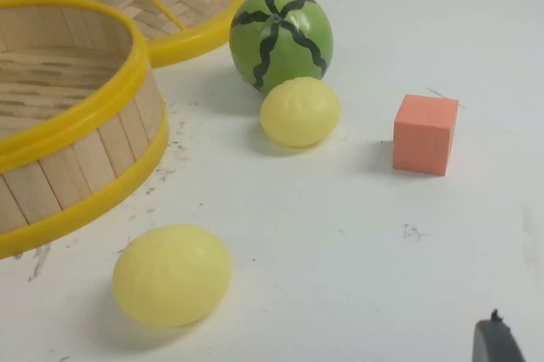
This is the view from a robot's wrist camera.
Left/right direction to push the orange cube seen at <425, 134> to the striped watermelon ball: left.
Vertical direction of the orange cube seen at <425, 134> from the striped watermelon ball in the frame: down
